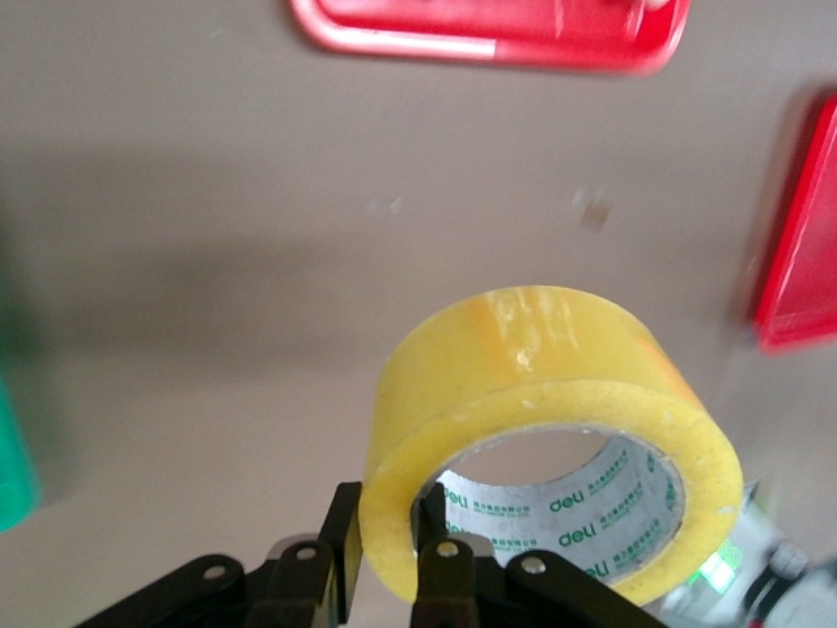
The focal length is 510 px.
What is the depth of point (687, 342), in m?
0.647
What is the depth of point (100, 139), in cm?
34.9
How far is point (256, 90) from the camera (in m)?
0.370
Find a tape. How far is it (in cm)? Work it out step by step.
Pixel: (513, 360)
Opposite edges: (370, 441), (731, 447)
Size in pixels = sqrt((731 - 370)^2 + (447 - 441)^2) = 361 px
Actual size: about 9.6 cm
Distance from the camera = focal length * actual size / size in pixels = 510 * 9.6 / 361 = 13.6 cm
